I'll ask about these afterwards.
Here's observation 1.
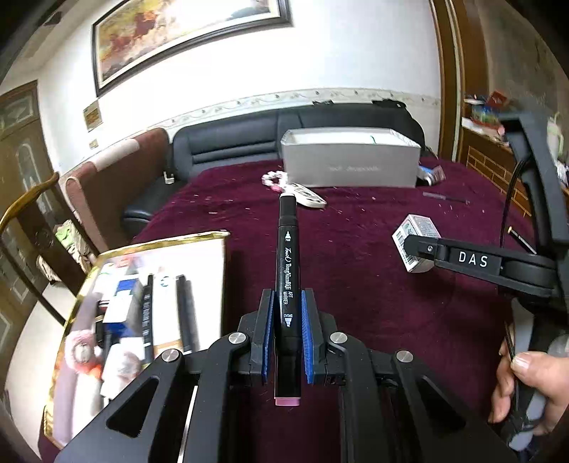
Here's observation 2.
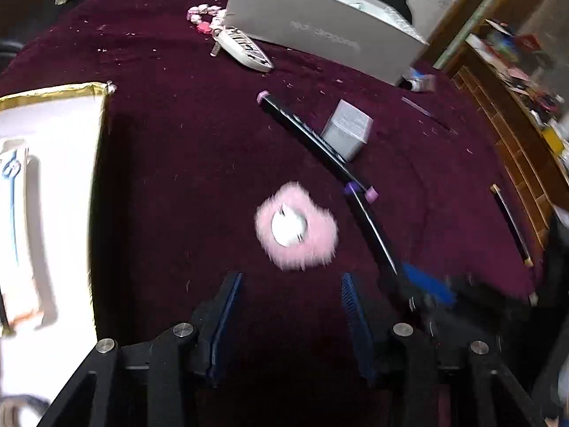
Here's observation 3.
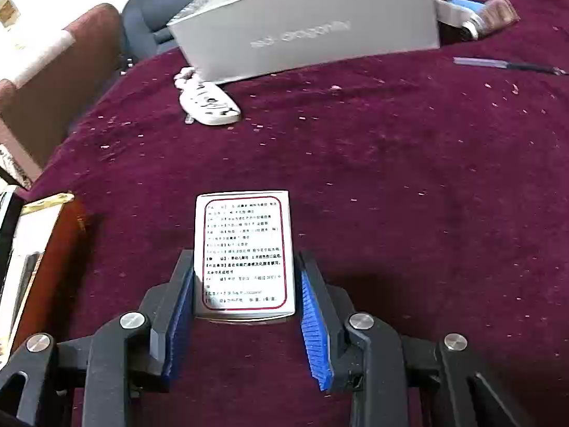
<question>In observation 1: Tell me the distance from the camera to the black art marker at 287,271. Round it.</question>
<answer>5 inches</answer>
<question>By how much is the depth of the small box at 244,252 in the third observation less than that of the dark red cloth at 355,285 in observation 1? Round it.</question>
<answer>5 inches</answer>
